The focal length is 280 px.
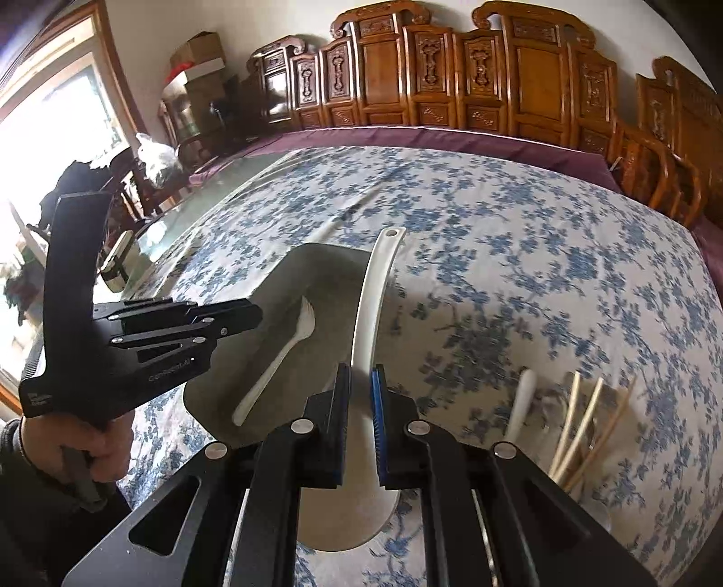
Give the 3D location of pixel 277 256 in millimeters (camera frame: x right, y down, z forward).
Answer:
(-116, -69, 379)

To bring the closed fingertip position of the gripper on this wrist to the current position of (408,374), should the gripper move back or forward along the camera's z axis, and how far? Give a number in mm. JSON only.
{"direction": "forward", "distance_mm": 104}

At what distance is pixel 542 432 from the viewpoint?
0.561 ft

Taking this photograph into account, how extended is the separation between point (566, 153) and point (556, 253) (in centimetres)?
81.5

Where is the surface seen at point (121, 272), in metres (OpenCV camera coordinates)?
(-0.539, -0.074, 0.455)

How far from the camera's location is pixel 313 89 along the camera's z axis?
116.7cm

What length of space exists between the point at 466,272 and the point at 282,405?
23.5 centimetres

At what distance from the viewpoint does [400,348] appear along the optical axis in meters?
0.251

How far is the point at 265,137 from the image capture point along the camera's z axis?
4.794 ft

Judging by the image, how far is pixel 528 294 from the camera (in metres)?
0.257

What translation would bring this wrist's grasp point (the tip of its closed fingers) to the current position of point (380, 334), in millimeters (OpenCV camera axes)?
(18, -8, 135)

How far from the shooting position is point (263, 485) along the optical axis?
0.175ft

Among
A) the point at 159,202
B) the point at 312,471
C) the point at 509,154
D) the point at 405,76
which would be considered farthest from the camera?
the point at 159,202

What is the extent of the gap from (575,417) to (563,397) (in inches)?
0.89

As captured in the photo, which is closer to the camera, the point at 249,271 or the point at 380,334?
the point at 380,334

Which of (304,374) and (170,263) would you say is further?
(170,263)

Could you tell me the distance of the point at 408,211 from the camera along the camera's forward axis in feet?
1.270

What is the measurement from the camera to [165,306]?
16.8 cm

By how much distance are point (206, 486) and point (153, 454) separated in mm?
280

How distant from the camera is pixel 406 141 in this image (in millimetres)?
882

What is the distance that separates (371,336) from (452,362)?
134 millimetres

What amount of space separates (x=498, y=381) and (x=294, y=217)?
38.6cm

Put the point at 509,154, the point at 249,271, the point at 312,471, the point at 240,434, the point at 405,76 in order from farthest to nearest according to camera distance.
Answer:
the point at 405,76 → the point at 509,154 → the point at 249,271 → the point at 240,434 → the point at 312,471

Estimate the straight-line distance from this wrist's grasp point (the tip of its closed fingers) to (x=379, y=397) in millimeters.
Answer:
33

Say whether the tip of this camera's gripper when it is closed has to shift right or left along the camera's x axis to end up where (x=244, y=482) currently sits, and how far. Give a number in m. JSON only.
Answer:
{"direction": "left", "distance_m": 0.034}

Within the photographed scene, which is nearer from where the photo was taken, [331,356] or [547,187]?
[331,356]

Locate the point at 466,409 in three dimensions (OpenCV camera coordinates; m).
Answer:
(0.086, 0.084, 0.201)
